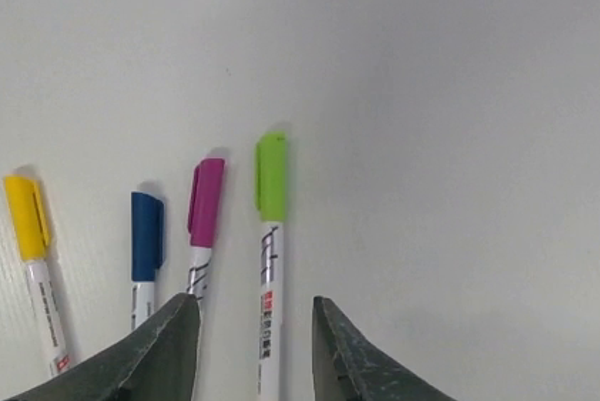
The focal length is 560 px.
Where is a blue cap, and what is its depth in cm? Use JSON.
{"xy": [147, 234], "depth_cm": 25.7}
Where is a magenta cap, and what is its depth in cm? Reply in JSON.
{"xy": [205, 200], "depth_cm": 25.8}
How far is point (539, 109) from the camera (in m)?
0.262
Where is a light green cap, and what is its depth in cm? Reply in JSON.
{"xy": [271, 176], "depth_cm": 25.9}
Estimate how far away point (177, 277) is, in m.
0.261
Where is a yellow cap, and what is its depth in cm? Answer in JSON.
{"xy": [26, 216], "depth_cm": 26.1}
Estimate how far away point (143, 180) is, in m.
0.268
